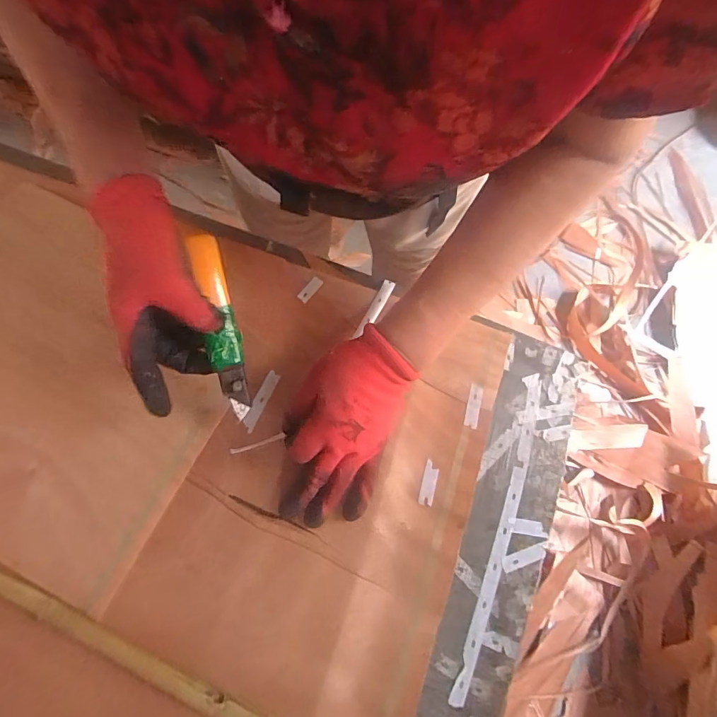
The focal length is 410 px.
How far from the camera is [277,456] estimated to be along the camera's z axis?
0.40 meters

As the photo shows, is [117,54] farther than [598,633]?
No

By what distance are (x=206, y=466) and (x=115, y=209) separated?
23.4cm

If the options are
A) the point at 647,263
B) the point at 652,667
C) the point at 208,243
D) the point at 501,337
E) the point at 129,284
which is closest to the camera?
the point at 129,284

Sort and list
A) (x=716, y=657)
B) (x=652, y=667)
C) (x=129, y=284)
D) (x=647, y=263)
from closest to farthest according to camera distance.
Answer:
1. (x=129, y=284)
2. (x=716, y=657)
3. (x=652, y=667)
4. (x=647, y=263)

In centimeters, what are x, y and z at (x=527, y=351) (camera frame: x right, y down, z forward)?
(18.9, -0.8, 46.3)

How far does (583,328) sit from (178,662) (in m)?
1.32

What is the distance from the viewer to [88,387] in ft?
1.36

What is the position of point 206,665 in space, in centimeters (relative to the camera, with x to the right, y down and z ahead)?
(-12.7, 25.6, 34.5)

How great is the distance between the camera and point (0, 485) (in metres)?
0.39

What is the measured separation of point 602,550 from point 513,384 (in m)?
0.98

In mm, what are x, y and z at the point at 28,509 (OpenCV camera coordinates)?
(-302, 138, 379)

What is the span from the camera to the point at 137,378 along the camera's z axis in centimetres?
33.5

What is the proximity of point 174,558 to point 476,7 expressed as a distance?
441 millimetres

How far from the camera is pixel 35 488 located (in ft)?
1.26

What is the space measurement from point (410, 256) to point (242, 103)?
0.46 meters

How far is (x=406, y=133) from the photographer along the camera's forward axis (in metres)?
0.23

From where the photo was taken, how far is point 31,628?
0.36 metres

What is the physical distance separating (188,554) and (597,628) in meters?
1.16

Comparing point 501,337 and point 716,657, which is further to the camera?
point 716,657

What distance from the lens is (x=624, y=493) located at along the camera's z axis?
1123 millimetres

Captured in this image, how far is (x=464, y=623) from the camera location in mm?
369

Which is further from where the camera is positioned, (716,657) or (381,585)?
(716,657)
